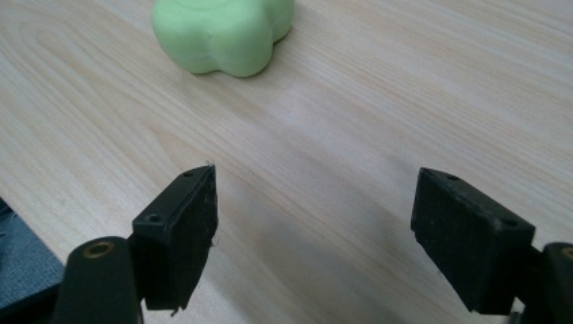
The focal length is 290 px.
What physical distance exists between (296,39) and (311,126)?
0.051 m

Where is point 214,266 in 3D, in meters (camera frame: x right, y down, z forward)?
(-0.029, 0.043, 0.120)

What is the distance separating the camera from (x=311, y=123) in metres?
0.137

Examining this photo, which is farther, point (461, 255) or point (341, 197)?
point (341, 197)

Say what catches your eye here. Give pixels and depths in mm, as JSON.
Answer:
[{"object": "green flower-shaped soap", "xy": [223, 31], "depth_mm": 118}]

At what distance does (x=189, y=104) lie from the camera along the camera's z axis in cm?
14.6

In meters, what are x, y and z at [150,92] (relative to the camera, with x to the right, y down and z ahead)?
(-0.070, -0.036, 0.151)

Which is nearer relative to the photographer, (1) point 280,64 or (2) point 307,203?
(2) point 307,203

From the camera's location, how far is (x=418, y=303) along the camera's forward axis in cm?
10.9

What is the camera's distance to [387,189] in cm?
12.4

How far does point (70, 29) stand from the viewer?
0.170m

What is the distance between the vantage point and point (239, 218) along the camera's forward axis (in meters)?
0.126

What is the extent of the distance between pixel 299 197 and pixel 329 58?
7.3cm

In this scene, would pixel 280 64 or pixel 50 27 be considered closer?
pixel 280 64

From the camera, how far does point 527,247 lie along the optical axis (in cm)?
6.2

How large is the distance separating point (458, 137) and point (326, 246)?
76mm

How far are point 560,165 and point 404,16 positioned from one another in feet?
0.324

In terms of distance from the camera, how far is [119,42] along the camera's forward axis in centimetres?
16.4
